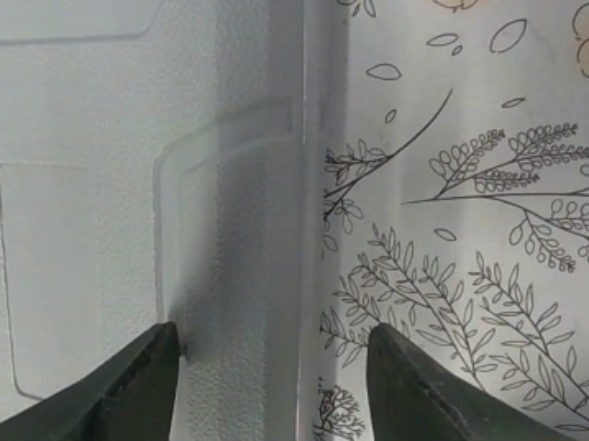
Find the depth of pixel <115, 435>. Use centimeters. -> 9.0 cm.
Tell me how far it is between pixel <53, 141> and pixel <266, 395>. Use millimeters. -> 79 mm.
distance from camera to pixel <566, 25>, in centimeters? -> 15.0 cm.
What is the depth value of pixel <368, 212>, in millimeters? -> 175 mm.
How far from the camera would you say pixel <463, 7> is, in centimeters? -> 15.8 cm.
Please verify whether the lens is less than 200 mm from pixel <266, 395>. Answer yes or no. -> Yes.
